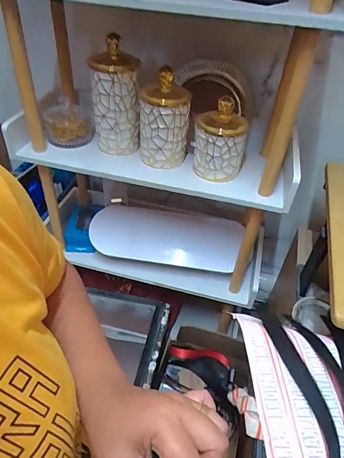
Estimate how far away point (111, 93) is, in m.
0.653
